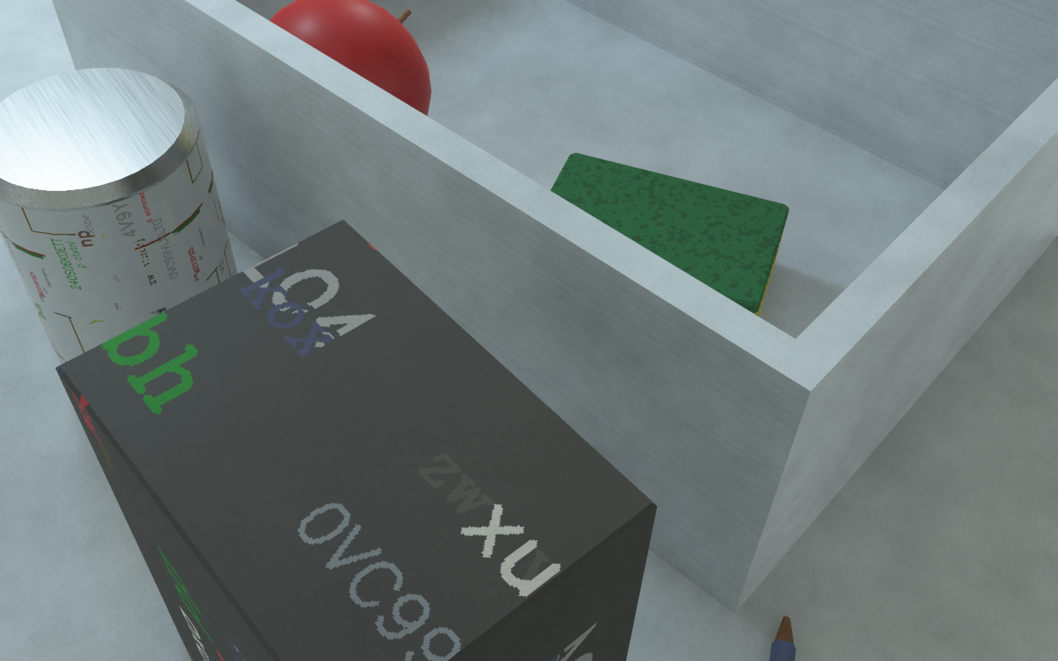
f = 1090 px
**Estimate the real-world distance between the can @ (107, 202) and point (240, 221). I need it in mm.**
Around 131 millimetres

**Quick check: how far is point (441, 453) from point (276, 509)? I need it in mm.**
Around 29 millimetres

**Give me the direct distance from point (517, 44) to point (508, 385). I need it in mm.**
Around 421 millimetres

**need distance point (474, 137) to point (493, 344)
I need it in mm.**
Around 183 millimetres

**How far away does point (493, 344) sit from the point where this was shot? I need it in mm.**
Around 380 millimetres

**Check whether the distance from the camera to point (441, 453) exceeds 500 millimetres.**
No

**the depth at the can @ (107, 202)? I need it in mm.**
Around 342 millimetres

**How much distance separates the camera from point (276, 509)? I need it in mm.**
Around 181 millimetres

